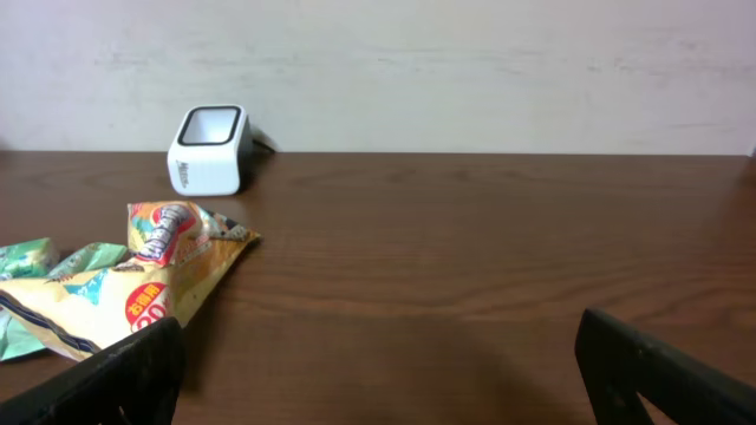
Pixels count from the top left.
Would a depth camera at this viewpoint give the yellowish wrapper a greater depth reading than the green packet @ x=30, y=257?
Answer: no
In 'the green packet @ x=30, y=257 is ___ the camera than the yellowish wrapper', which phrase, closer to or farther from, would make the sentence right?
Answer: farther from
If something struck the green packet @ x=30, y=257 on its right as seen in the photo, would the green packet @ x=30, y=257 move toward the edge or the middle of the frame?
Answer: the edge
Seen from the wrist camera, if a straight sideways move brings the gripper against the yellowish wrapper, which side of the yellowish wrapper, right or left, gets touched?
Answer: right
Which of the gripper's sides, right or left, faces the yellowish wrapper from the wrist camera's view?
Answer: left
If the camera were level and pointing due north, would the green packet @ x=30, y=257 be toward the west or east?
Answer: west
